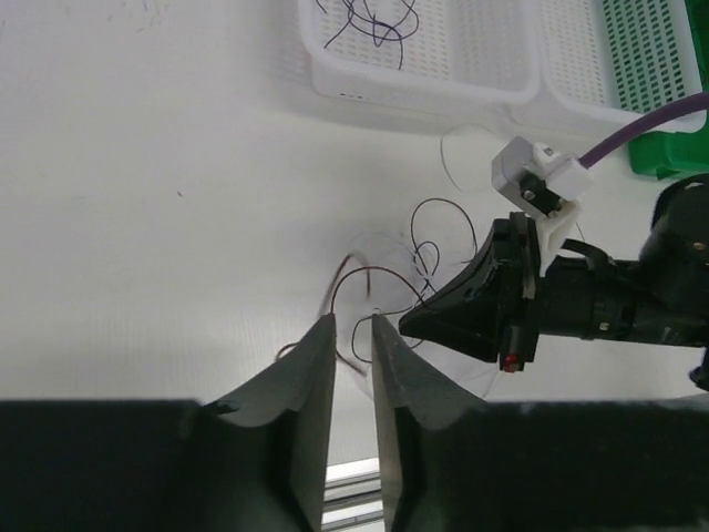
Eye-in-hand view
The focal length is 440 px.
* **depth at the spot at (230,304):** 42.1 cm
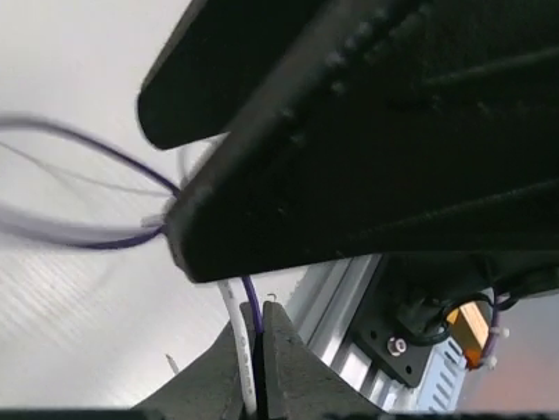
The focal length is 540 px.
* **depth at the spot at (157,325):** 29.4 cm
